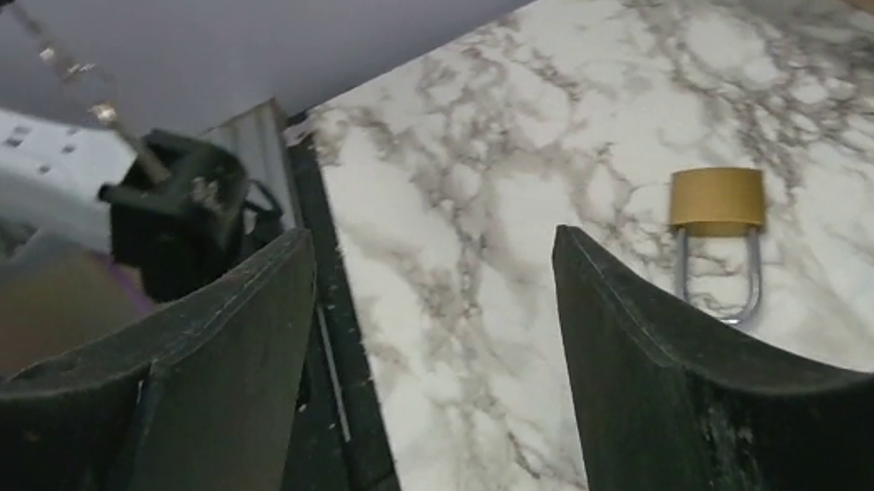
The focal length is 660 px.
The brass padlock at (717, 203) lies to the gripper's right.
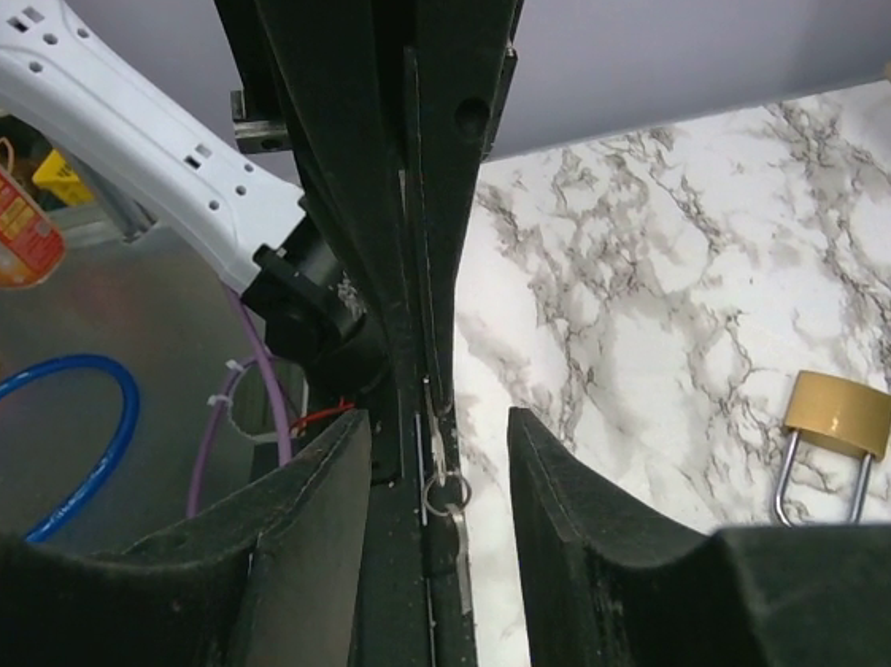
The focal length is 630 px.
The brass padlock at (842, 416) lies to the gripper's right.
